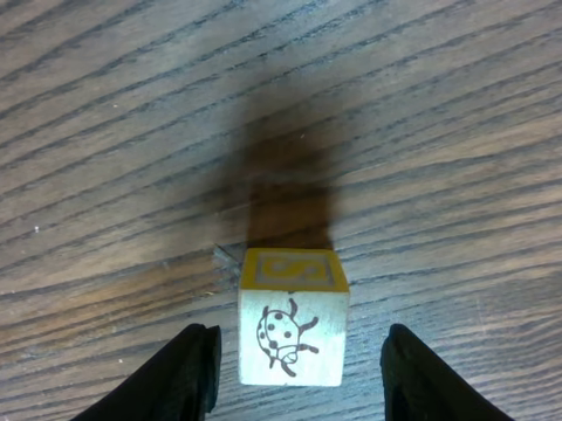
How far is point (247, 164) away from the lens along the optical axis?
0.121m

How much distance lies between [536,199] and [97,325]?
0.520ft

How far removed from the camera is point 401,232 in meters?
0.127

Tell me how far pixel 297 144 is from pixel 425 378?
2.97 inches

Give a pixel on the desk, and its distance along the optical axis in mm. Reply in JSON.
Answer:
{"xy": [50, 139], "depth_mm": 119}

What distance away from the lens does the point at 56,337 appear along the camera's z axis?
13.9cm

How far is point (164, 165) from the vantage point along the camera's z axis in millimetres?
121

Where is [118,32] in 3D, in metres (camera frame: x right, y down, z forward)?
(-0.047, -0.052, 0.111)

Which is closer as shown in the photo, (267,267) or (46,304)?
(267,267)

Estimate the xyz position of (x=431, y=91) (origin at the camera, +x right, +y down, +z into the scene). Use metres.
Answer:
(0.046, -0.036, 0.115)

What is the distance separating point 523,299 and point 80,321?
0.160 meters

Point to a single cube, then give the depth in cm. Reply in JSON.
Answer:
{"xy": [292, 318], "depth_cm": 10.2}

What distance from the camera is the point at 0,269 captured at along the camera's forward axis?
0.132m

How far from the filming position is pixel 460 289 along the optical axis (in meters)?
0.133

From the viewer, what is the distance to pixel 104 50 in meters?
0.112

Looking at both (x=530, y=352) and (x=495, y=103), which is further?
(x=530, y=352)

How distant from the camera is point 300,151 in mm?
120

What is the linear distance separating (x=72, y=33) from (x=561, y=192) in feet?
0.528
